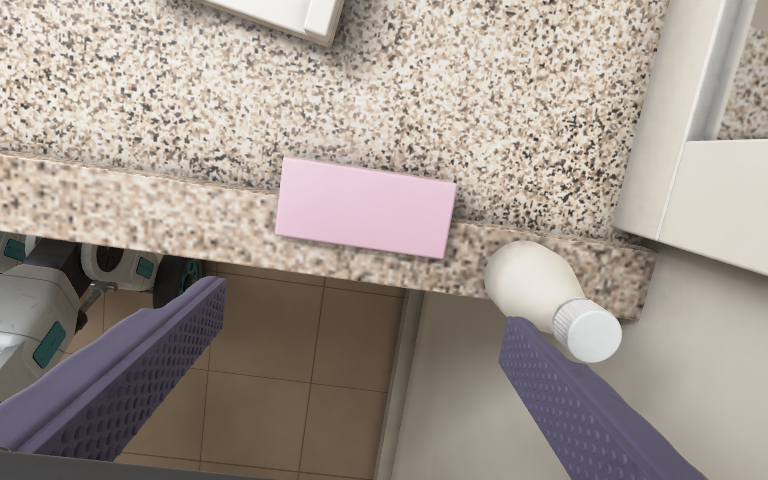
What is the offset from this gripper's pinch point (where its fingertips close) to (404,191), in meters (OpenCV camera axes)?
(0.021, -0.068, 0.073)

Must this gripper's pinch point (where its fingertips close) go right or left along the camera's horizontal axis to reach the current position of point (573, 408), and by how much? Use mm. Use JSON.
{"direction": "right", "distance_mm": 68}

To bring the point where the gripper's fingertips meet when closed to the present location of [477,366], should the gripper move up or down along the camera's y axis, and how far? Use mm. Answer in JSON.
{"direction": "down", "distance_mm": 147}

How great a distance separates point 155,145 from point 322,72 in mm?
121

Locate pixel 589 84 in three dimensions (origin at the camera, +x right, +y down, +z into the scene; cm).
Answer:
(13.7, -10.4, 29.6)

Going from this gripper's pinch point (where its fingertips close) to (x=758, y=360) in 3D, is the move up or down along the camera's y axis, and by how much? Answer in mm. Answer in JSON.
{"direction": "down", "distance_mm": 21}

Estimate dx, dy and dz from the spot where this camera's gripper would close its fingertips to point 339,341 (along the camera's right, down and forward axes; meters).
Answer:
(-0.121, 0.257, 1.080)

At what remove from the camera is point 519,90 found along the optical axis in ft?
0.968

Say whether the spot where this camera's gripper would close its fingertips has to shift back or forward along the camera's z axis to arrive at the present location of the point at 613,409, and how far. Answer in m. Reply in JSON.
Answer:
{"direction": "back", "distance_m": 0.073}

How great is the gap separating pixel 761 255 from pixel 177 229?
313 mm

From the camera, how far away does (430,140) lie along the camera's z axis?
299 millimetres

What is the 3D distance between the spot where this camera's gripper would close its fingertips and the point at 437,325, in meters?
0.782

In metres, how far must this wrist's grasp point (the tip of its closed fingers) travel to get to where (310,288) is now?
1.069

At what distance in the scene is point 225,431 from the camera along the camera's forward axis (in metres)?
1.328

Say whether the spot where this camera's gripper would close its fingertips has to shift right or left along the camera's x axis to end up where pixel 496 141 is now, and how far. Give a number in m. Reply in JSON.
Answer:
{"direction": "right", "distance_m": 0.084}

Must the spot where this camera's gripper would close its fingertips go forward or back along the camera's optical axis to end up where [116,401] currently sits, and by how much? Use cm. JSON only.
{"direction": "back", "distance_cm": 9.3}

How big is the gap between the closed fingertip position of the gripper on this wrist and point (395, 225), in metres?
0.091

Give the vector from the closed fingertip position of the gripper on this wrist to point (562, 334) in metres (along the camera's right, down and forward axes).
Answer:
(0.091, 0.006, 0.002)

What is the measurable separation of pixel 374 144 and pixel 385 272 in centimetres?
8.6

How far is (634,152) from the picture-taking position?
0.988ft
